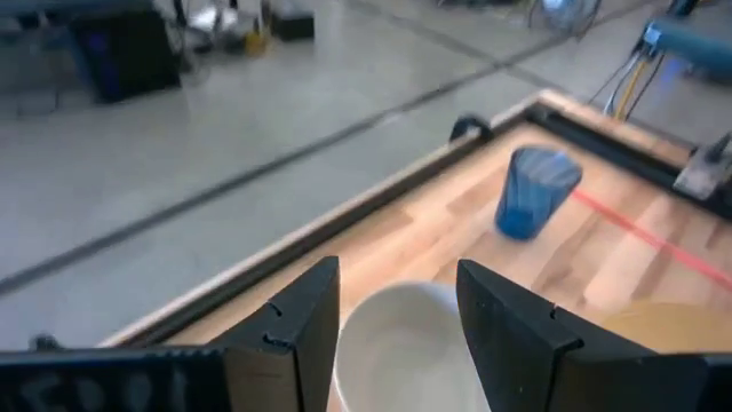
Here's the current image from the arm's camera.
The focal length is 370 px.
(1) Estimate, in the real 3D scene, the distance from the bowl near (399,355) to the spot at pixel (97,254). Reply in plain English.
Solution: I get 1.56 metres.
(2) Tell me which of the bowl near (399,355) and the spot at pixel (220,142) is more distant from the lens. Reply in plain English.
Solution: The spot at pixel (220,142) sits farther back.
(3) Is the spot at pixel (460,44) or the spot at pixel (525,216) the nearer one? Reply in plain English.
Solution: Going with the spot at pixel (525,216).
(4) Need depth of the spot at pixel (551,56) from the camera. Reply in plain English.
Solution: The camera is 2.67 metres from the spot at pixel (551,56).
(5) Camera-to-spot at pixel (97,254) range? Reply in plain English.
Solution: I'd estimate 1.47 metres.
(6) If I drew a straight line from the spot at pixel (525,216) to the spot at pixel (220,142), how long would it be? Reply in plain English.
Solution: Somewhere around 1.84 metres.
